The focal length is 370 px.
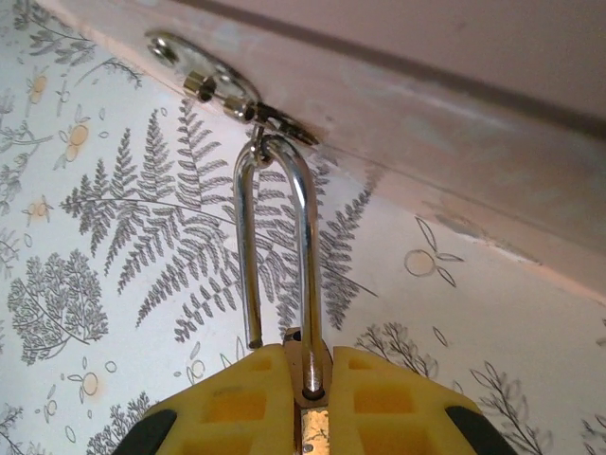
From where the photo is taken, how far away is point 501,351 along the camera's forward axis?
97mm

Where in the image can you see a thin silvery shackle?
(309, 265)

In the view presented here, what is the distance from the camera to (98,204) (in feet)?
0.569

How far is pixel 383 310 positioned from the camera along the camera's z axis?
0.366 feet

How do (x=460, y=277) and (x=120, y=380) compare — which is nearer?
(x=460, y=277)

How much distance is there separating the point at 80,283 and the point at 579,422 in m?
0.189

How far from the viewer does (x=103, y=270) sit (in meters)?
0.164

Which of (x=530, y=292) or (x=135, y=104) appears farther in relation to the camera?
(x=135, y=104)

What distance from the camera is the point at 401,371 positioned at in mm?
77

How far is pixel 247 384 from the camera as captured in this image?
0.238ft

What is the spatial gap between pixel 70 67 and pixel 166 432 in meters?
0.220

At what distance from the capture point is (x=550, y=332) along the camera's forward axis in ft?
0.307

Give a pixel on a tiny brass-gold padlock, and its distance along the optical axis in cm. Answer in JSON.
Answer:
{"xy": [306, 389], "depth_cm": 7.6}

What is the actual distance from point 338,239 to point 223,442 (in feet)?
0.243

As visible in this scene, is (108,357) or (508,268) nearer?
(508,268)

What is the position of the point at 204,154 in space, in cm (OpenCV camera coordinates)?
(-4.2, -3.0, 15.2)

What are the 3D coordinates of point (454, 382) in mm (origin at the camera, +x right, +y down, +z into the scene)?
(41, 42, 100)

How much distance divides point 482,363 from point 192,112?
143 millimetres

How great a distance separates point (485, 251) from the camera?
103mm

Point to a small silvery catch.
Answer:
(204, 81)
